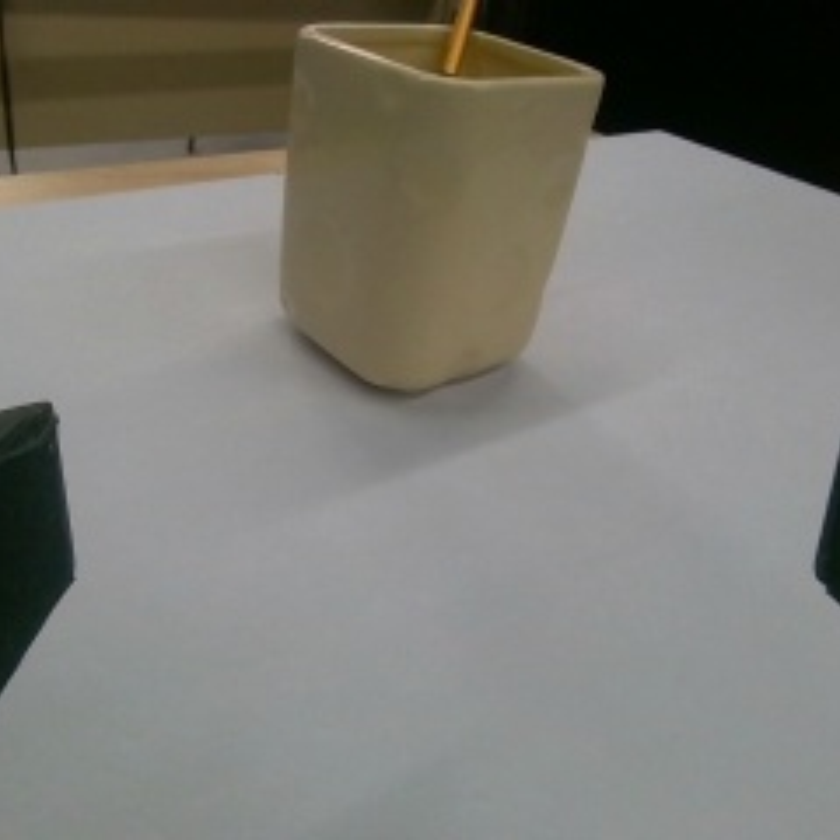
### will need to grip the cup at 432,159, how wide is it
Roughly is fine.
About 10 cm

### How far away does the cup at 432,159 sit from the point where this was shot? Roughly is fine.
About 22 cm

